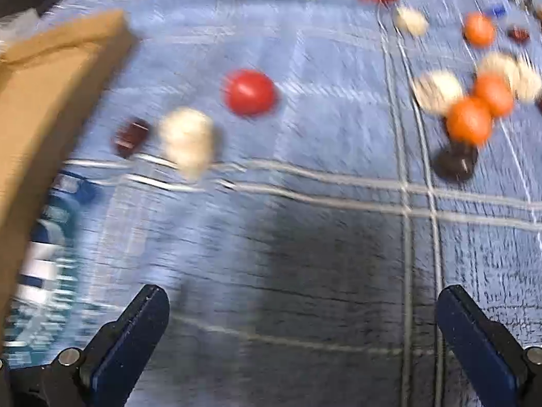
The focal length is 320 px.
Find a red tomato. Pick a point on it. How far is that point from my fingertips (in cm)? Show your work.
Where the fingertips would meet: at (303, 276), depth ≈ 13.1 cm
Red tomato: at (249, 91), depth ≈ 17.6 cm
Forward = object depth − fingertip depth = 17.6 − 13.1 = 4.5 cm
Right of the fingertips ≈ -3.2 cm
Down from the fingertips ≈ -9.4 cm
Straight-line distance = √(forward² + right² + down²) = √(4.5² + (-3.2)² + (-9.4)²) = 10.9 cm
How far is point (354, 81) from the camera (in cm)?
21.3
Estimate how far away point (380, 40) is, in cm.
24.7
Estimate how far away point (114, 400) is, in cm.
5.8
